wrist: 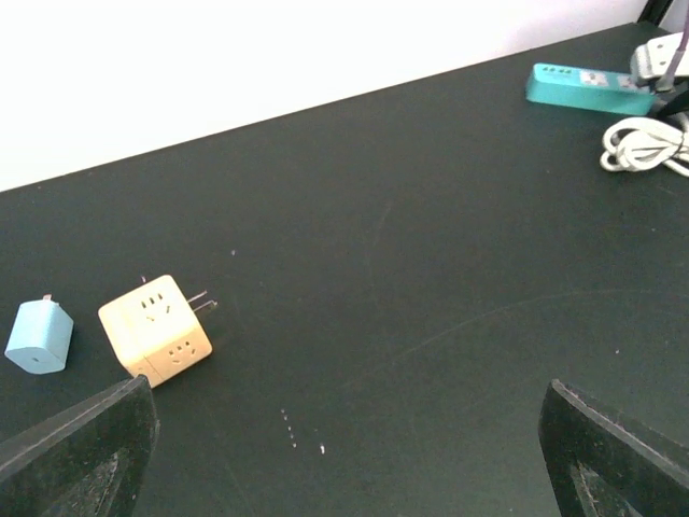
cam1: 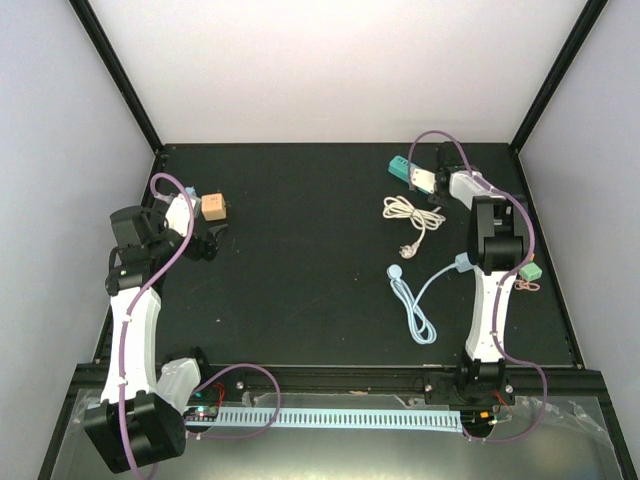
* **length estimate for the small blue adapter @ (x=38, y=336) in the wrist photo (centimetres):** 5.8
